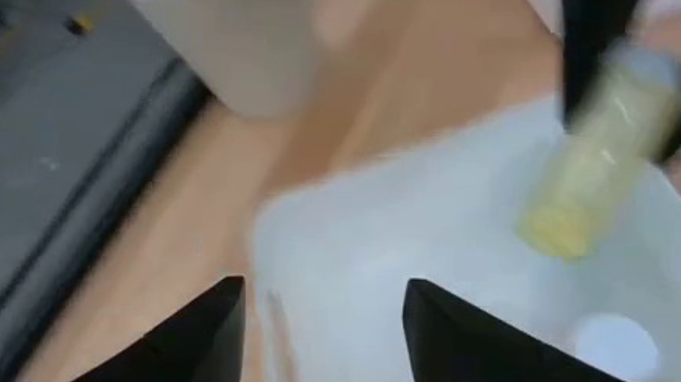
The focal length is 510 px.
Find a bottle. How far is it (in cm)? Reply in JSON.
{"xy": [638, 101], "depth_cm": 14.0}
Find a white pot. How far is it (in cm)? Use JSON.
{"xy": [230, 10], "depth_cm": 32.4}
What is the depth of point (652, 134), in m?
0.143
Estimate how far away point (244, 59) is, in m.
0.364
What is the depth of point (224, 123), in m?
0.440
